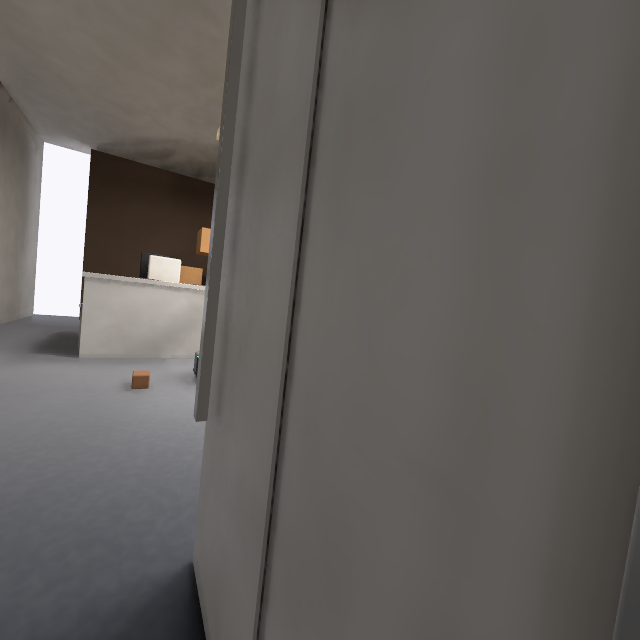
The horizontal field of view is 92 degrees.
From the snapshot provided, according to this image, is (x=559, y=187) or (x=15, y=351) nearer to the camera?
(x=559, y=187)

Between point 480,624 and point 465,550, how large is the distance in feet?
0.133

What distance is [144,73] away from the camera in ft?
12.254

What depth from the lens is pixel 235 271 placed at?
2.618 ft

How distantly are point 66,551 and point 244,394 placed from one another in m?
0.960

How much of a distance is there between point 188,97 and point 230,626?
5.271m

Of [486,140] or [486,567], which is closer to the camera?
[486,567]

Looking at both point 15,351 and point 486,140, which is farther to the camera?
point 15,351

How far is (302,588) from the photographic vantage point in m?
0.391

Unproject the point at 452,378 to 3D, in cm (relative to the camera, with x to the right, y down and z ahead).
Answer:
(9.8, 4.3, 22.6)

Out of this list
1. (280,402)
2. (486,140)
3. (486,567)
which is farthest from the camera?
(280,402)

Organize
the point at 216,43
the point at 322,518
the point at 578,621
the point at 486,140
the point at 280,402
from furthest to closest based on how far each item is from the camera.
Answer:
1. the point at 216,43
2. the point at 280,402
3. the point at 322,518
4. the point at 486,140
5. the point at 578,621

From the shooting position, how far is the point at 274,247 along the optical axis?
0.564 metres

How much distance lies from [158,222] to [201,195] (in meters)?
1.173

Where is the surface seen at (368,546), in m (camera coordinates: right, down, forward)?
(0.046, 0.216, 0.291)

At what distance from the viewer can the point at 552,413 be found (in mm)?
170

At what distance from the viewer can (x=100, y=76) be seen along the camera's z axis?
3883 mm

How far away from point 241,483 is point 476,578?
0.535 metres

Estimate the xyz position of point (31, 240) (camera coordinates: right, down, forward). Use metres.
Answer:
(-5.493, -1.514, 5.806)

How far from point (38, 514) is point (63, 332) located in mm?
4675

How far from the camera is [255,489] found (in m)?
0.561

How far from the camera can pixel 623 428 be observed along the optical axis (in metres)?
0.145

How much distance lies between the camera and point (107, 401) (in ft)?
7.420
